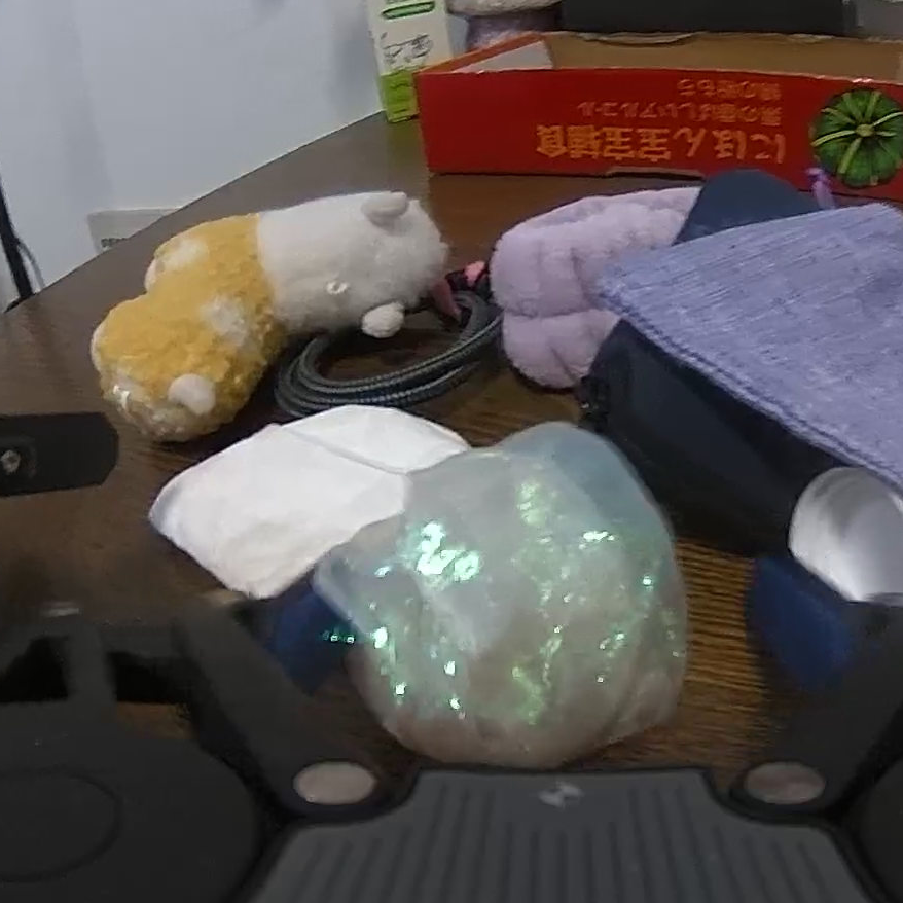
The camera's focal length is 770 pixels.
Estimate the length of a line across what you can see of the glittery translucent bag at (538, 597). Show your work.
Real size ≈ 5.4 cm
Endpoints: (350, 673), (672, 544)
Size in pixels = √((672 - 350)² + (673 - 544)²) = 347 px
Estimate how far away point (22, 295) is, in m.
0.75
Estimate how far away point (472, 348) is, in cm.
24.5
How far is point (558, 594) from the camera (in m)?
0.11
